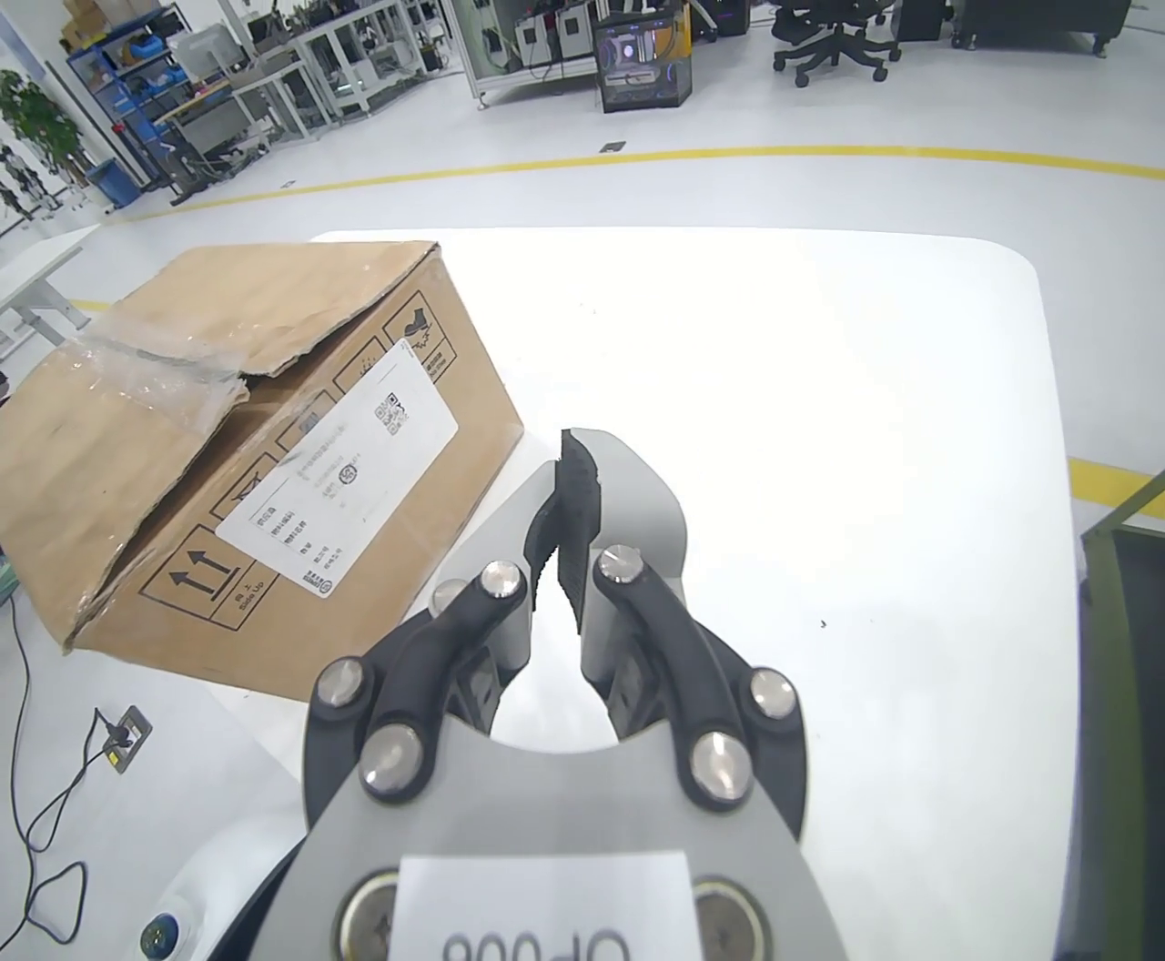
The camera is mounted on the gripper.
The white label at 321,505 sits 0.225 meters from the camera.
The box at 313,405 sits 0.207 meters from the camera.
The overall length of the white label at 321,505 works out to 0.131 meters.
